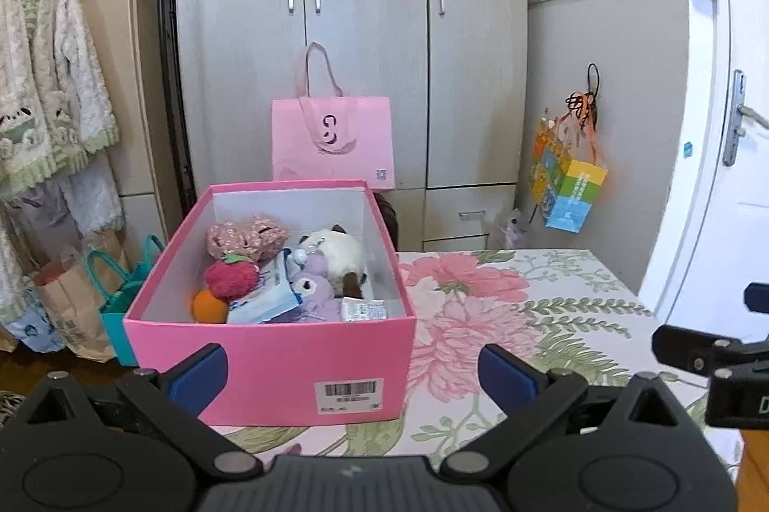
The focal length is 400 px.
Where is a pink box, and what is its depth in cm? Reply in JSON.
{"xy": [280, 367], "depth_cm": 26.1}
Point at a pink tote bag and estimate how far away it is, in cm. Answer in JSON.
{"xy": [339, 136], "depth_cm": 99.6}
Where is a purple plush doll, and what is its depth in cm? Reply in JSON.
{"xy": [318, 307], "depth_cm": 38.4}
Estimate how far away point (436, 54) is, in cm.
103.1
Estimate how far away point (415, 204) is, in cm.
125.1
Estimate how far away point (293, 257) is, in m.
0.437
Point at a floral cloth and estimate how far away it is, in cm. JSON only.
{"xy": [557, 309], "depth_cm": 42.7}
